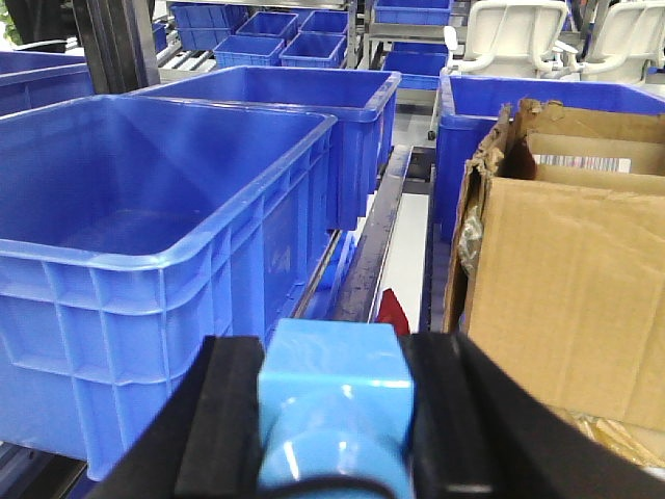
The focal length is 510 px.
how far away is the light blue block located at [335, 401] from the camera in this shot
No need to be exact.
0.10m

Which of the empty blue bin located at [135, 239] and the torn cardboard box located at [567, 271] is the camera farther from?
the empty blue bin

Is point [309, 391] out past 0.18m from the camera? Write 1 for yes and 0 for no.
0

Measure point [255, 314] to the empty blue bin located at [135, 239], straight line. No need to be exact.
0.32m

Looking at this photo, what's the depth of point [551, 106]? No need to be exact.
0.53m

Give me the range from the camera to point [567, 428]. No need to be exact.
0.08m

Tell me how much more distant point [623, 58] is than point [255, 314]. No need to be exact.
1.78m

